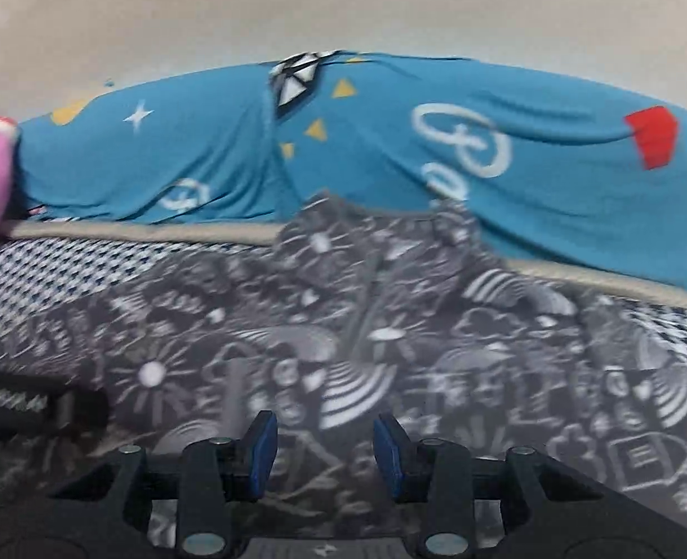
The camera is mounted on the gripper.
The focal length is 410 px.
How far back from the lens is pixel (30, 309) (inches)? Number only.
12.8
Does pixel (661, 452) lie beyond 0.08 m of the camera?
Yes.
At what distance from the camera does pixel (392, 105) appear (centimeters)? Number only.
33.3
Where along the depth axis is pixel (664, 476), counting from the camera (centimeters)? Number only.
11.4
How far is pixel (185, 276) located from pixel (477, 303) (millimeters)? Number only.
200
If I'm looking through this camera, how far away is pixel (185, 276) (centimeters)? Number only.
27.6
